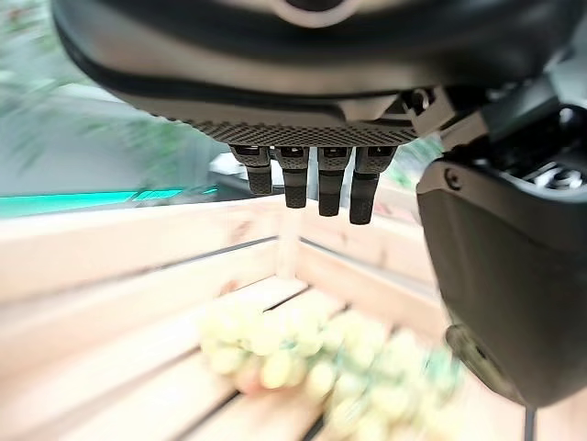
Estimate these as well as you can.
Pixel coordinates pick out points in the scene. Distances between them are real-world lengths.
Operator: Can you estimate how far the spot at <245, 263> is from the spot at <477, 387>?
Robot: ~300mm
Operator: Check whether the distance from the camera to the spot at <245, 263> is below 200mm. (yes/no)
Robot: No
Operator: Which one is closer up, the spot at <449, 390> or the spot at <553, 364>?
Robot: The spot at <553, 364>
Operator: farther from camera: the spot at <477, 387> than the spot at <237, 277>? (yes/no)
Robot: No
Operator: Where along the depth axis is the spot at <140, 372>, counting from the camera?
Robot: ~254mm
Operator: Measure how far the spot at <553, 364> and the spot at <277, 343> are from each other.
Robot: ~211mm
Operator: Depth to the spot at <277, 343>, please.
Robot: ~244mm
